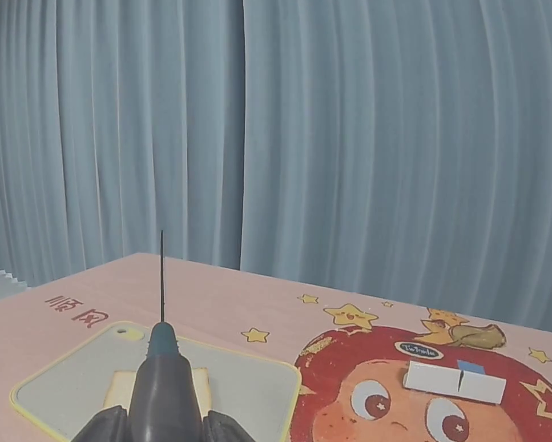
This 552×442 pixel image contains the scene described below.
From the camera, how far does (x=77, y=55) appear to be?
1.327 meters

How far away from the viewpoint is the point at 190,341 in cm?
33.9

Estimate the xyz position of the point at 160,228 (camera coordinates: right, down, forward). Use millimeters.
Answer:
(-529, 27, 1310)

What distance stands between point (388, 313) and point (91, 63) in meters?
1.723

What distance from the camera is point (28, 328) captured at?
294 mm

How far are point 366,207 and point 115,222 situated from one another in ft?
3.958

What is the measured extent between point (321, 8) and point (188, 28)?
1.698 ft

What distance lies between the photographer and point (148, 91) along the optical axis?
1.199m

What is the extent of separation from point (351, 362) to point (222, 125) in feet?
3.140

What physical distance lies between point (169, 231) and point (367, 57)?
1.035m

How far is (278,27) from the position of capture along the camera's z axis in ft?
3.331

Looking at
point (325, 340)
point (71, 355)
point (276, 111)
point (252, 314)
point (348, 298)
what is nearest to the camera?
point (71, 355)

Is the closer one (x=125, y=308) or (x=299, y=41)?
(x=125, y=308)

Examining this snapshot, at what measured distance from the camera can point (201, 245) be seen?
4.019 ft

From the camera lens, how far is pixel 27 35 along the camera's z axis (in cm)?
146.9

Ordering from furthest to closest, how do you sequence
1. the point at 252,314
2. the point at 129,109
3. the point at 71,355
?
the point at 129,109, the point at 252,314, the point at 71,355

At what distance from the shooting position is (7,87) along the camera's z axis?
5.350ft

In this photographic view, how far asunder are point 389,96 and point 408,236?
432 mm

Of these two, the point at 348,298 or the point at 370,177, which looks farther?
the point at 370,177

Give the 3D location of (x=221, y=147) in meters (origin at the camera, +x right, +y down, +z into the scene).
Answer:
(-0.191, -0.276, 1.102)

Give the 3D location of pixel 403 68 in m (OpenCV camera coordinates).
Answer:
(0.422, -0.472, 0.916)

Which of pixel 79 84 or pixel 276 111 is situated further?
pixel 79 84

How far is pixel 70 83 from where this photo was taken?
137.4 centimetres
